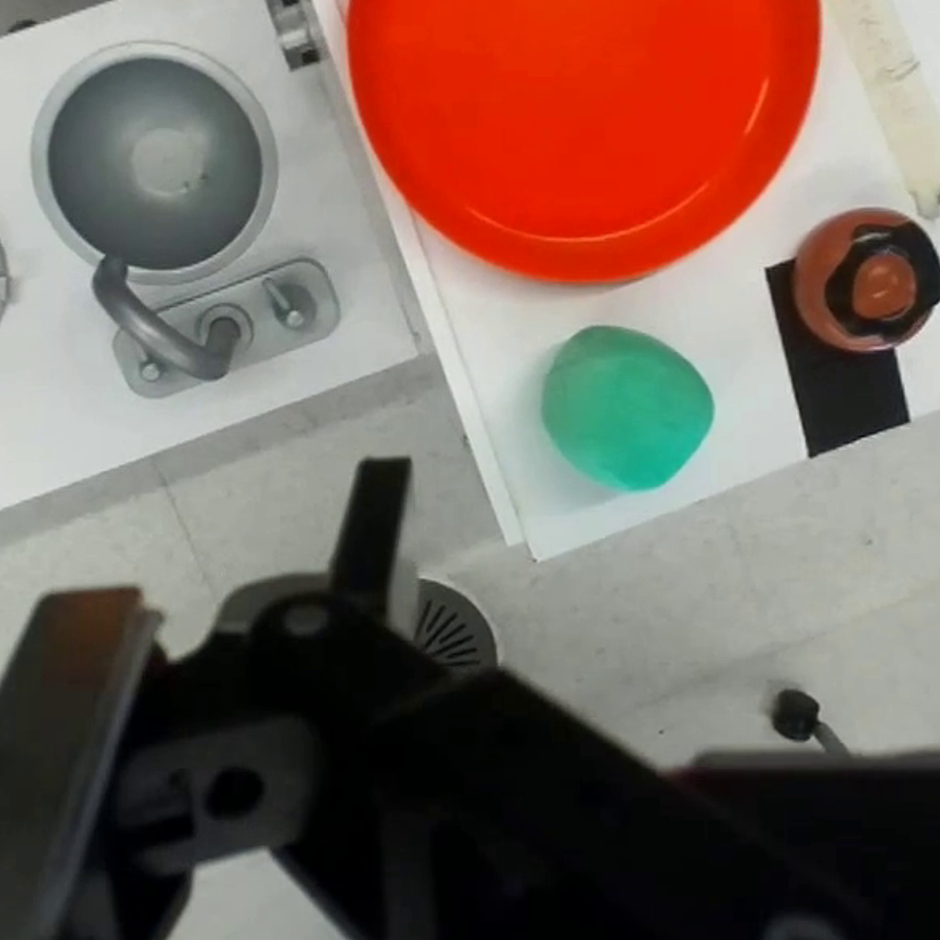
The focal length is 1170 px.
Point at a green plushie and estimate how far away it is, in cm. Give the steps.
Location: (625, 389)
Endpoints: (555, 362), (692, 454)
Span in the image = sqrt((692 - 555)^2 + (454 - 362)^2) = 165 px
Actual span: about 6.3 cm
Distance from the camera = focal length * actual span / span in the image = 1170 * 6.3 / 165 = 44.7 cm
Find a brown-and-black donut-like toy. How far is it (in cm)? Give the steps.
Location: (867, 277)
Endpoints: (800, 313), (933, 247)
Span in the image = sqrt((933 - 800)^2 + (313 - 247)^2) = 148 px
Actual span: about 6.0 cm
Distance from the camera = focal length * actual span / span in the image = 1170 * 6.0 / 148 = 47.4 cm
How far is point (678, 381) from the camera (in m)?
0.447
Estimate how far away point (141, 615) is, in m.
0.113
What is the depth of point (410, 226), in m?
0.469
